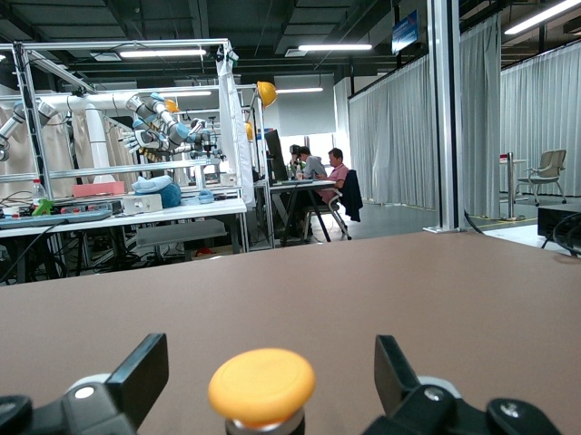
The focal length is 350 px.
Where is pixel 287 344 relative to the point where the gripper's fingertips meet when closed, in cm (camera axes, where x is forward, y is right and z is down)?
(14.1, 0.5, 4.5)

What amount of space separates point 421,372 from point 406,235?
0.448m

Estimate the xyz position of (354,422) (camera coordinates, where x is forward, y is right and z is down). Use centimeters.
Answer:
(20.8, 3.6, 12.0)

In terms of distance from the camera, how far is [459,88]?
652 millimetres

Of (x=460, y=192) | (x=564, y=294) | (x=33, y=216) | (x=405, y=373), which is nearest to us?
(x=405, y=373)

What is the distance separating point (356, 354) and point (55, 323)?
0.338 m

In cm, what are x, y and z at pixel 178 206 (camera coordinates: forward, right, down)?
(212.3, -69.4, -9.2)

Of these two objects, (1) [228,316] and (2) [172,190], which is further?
(2) [172,190]

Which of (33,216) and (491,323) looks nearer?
(491,323)

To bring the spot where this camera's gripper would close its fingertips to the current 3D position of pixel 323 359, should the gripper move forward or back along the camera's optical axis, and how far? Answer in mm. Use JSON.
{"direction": "forward", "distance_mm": 114}

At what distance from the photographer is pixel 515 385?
22.8 centimetres

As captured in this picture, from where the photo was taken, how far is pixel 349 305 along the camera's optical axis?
37.5cm

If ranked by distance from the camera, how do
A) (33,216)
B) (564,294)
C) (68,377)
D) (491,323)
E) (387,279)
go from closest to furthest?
(68,377) < (491,323) < (564,294) < (387,279) < (33,216)

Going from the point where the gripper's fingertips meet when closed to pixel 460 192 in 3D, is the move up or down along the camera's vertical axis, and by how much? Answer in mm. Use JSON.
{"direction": "up", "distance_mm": 118}

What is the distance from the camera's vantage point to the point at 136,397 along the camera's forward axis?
121 mm

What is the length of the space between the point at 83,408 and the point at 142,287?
1.400 feet

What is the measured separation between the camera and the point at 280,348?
0.302 m

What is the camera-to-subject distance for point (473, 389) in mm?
228

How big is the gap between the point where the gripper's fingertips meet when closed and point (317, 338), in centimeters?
15.7

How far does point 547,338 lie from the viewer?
0.280 metres

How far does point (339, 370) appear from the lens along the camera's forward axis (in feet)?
0.860

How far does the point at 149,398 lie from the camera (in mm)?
132

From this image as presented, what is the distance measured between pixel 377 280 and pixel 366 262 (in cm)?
8.4

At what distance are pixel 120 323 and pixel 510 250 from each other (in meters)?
0.538

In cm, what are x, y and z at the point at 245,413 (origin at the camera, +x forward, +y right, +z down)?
(10.6, -1.4, 5.8)

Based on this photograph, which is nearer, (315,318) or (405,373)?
(405,373)

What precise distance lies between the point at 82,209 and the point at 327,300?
77.09 inches
